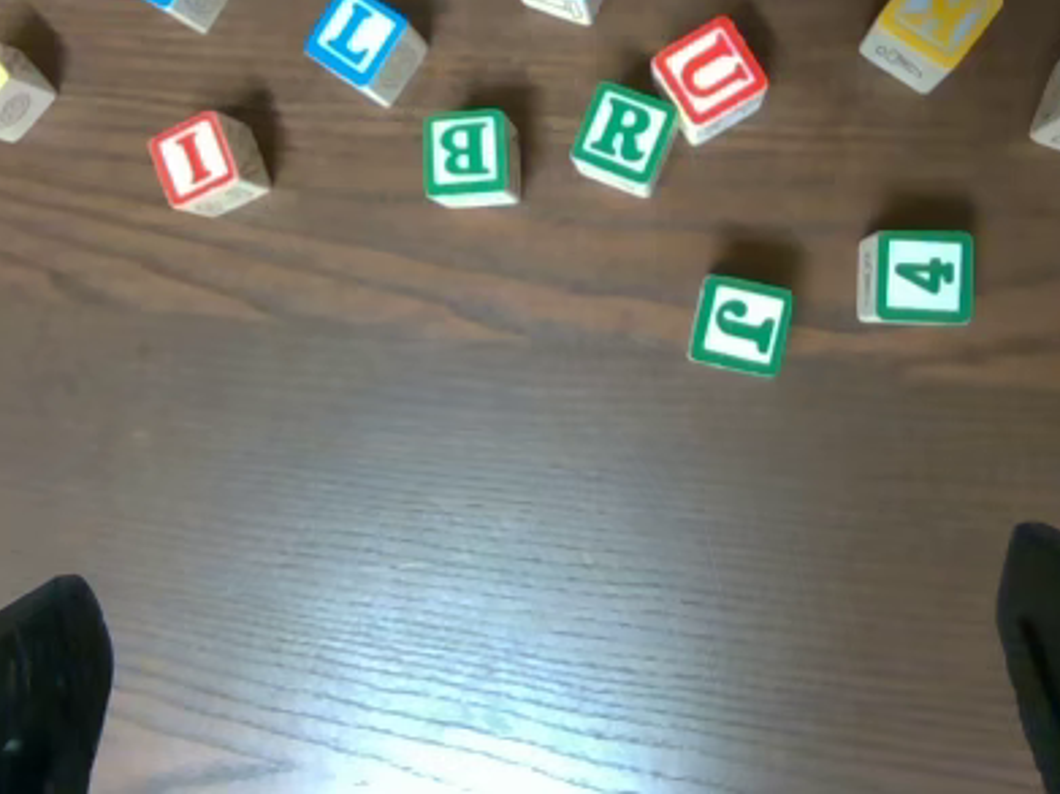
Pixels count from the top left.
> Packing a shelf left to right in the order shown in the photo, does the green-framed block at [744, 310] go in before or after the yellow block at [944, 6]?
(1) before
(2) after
1
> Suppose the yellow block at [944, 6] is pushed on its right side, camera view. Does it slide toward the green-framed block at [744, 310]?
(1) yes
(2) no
1
